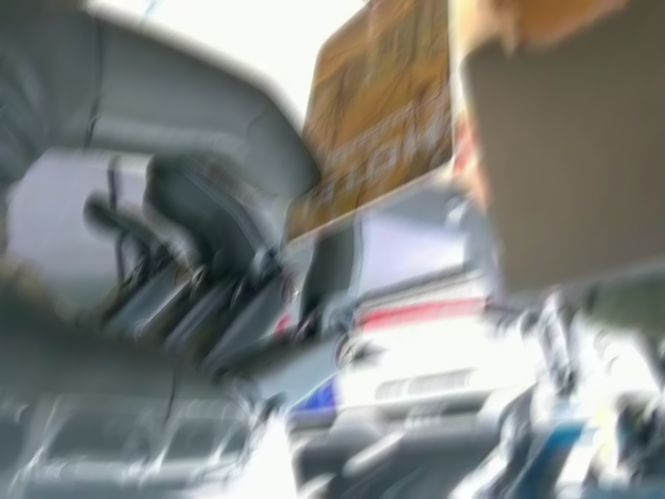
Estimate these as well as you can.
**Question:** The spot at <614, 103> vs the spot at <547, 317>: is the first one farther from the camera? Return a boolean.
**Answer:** false

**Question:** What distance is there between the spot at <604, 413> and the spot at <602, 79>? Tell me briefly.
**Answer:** Roughly 1879 millimeters in a straight line.

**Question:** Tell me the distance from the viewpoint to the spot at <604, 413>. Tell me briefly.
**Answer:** 1799 millimeters from the camera.

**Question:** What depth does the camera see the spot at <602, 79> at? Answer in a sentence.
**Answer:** The camera is 331 millimeters from the spot at <602, 79>.

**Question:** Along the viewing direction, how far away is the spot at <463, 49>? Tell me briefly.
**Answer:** Maybe 425 millimeters.

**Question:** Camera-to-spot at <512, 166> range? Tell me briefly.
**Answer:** Roughly 354 millimeters.

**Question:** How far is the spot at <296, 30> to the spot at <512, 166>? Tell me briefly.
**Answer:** Looks like 203 millimeters.

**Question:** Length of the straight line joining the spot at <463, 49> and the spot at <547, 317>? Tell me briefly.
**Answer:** roughly 1818 millimeters

